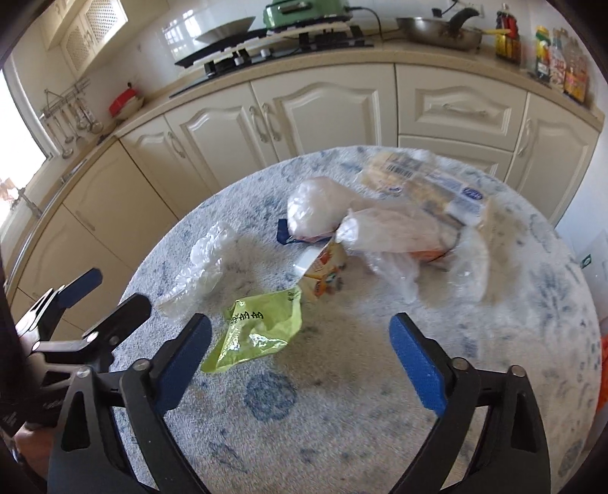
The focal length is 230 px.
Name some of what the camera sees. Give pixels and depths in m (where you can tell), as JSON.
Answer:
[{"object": "orange bag", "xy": [605, 385]}, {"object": "blue-patterned cloth", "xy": [323, 418], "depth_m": 0.121}, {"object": "small carton", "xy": [323, 266], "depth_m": 0.167}, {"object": "yellow-green wrapper", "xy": [258, 326], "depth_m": 0.134}, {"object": "printed package", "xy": [425, 178], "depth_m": 0.174}]

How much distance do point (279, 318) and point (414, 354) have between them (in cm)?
8.3

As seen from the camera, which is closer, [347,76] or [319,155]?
[319,155]

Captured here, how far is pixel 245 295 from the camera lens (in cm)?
18.7

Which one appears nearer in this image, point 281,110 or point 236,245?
point 236,245

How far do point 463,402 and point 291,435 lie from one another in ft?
0.38

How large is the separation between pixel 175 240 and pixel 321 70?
1.696ft

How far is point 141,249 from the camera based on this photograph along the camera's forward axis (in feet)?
3.43

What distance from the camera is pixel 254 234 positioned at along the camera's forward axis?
8.81 inches

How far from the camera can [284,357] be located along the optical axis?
15.2cm

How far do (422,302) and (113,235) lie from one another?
3.971 ft

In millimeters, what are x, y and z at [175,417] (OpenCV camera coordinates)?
(-99, 136, 134)

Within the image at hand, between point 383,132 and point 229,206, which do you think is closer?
point 229,206

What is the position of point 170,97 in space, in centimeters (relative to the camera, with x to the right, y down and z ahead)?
(-47.9, -57.2, 64.5)

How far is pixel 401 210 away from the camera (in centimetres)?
15.1

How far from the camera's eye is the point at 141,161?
891 millimetres

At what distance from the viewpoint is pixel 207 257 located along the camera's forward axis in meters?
0.20

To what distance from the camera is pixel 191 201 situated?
1086 millimetres
